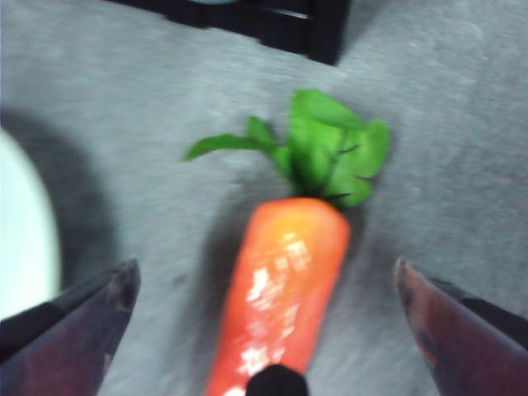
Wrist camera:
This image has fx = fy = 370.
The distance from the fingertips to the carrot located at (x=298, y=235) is 1.6 cm.
